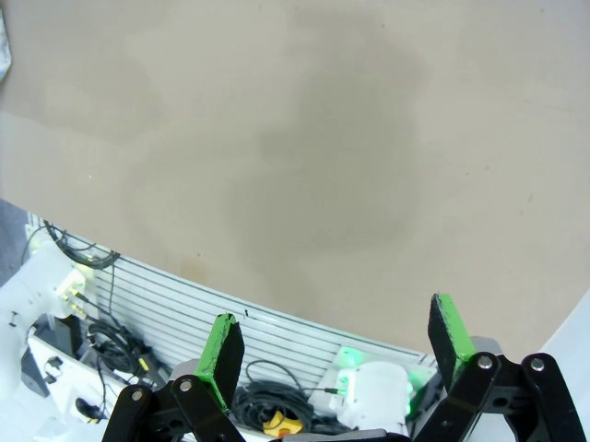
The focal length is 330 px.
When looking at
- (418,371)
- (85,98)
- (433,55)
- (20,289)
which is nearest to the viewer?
(433,55)

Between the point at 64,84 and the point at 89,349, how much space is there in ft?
2.446

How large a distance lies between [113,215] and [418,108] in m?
0.425

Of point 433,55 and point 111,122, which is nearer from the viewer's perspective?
point 433,55

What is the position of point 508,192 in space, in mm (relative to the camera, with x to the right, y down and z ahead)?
(261, -42, 355)

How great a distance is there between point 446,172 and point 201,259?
0.335 meters

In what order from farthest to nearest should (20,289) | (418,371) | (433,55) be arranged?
(418,371) > (20,289) > (433,55)

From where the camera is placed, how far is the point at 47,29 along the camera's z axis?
321 mm

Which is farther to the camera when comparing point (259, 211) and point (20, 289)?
point (20, 289)

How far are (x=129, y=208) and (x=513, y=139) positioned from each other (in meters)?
0.502

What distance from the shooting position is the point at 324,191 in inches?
15.18

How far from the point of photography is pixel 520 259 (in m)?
0.394

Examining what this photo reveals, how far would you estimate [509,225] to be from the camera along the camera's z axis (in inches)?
14.73

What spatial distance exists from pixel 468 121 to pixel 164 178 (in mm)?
371

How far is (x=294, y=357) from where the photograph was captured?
0.715 metres

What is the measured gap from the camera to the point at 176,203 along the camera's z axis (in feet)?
1.365

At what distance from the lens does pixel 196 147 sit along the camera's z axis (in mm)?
379

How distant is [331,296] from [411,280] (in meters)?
0.111

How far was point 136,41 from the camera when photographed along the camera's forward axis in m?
0.327

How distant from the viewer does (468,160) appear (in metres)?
0.346

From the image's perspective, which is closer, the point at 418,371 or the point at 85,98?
the point at 85,98

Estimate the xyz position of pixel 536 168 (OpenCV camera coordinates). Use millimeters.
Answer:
(295, -73, 335)

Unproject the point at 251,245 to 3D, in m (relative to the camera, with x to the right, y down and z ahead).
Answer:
(-0.057, 0.023, 0.430)
